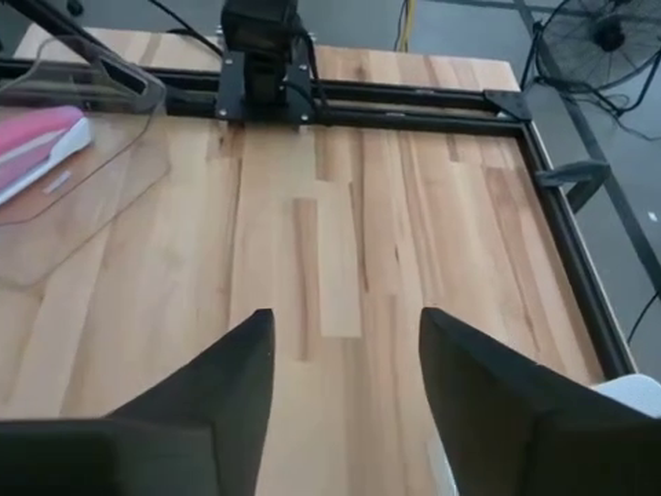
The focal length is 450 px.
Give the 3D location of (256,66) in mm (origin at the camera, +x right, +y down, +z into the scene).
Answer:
(-92, -225, 551)

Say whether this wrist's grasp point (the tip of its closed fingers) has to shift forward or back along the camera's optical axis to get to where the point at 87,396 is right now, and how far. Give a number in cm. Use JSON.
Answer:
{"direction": "forward", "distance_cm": 27.6}

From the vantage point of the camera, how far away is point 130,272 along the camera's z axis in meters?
0.46

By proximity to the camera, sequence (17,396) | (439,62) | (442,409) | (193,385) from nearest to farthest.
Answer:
(193,385) → (442,409) → (17,396) → (439,62)

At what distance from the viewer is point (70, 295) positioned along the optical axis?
0.43 m

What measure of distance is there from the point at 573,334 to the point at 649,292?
142.2 centimetres

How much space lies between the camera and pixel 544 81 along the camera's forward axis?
2.16m

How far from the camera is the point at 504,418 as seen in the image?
70 millimetres

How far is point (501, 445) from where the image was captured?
71 mm

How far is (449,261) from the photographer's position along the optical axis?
524 mm

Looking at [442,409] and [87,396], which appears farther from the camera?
[87,396]

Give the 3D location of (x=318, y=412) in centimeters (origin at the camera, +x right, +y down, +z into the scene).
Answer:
(-1.1, 15.2, 40.9)

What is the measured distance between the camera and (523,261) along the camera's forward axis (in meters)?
0.54

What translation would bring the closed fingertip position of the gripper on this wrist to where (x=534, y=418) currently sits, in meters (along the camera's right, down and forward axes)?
(0.023, 0.004, -0.047)

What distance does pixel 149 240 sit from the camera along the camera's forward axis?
48.1cm

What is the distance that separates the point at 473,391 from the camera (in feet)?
0.26

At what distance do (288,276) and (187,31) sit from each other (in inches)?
17.78

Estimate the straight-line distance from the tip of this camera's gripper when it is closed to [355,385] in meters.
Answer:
0.34

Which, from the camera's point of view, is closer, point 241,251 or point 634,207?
point 241,251

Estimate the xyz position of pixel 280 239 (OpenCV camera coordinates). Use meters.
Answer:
(-0.058, -0.010, 0.507)

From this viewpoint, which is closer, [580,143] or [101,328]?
[101,328]

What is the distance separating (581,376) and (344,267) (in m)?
0.27

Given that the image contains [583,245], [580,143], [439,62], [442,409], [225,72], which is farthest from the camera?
[580,143]

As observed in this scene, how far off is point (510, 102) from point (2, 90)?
65.6 cm

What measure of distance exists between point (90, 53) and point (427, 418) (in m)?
0.54

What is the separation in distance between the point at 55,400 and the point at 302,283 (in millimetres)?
254

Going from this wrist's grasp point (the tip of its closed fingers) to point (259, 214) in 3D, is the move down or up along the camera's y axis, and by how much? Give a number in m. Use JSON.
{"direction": "up", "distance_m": 0.059}
